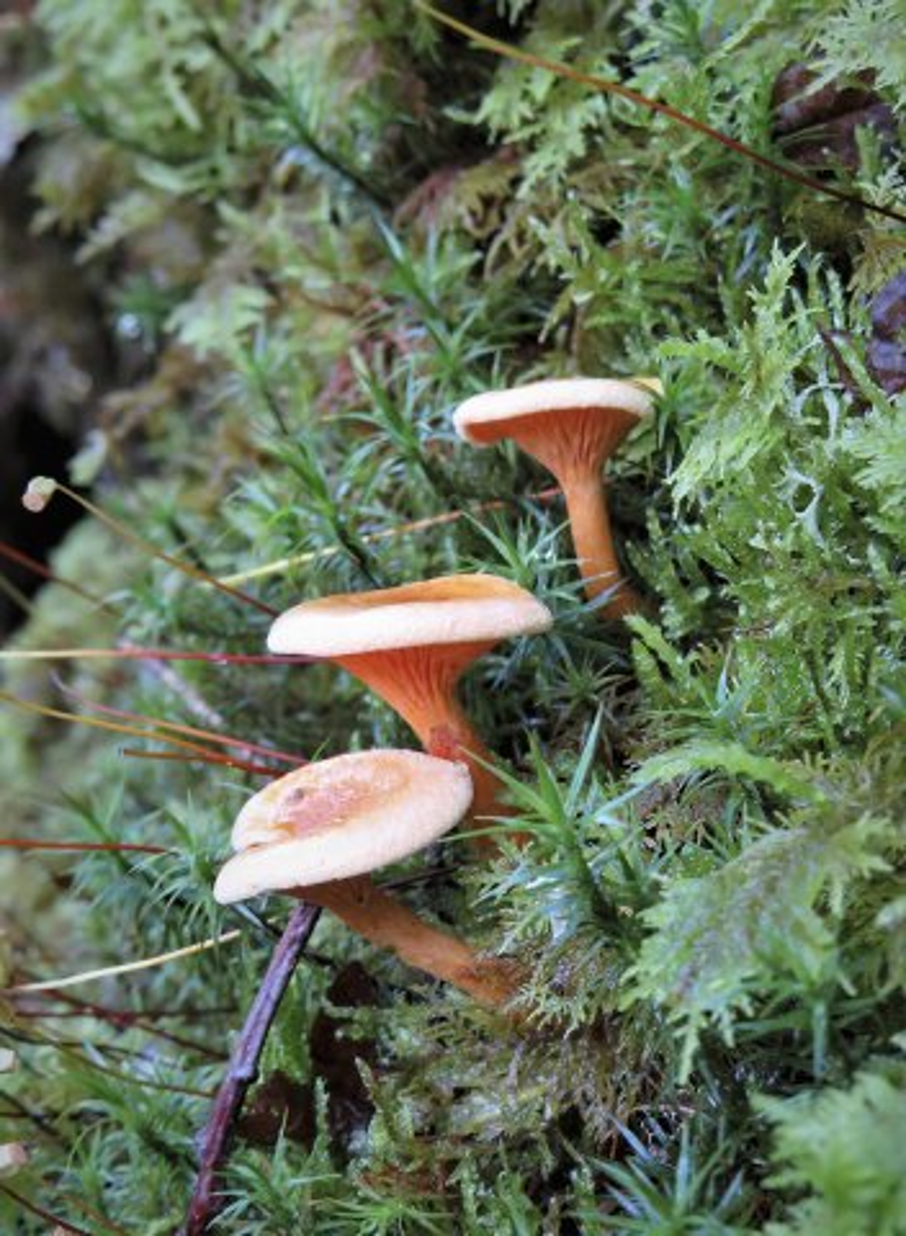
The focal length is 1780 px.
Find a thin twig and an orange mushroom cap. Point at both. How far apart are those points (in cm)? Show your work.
Thin twig: at (387, 534), depth: about 26.2 cm
Orange mushroom cap: at (410, 616), depth: about 20.2 cm
Difference across the image: about 1.3 cm
Depth difference = 26.2 - 20.2 = 6.0 cm
Straight-line distance = sqrt(difference across the image^2 + depth difference^2) = sqrt(1.3^2 + 6.0^2) = 6.1 cm
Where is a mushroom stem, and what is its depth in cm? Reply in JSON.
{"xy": [413, 938], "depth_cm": 21.4}
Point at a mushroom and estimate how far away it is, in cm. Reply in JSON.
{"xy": [356, 843], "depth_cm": 19.3}
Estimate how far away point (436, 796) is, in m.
0.200
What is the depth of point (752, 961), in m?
0.174
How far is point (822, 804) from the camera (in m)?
0.184
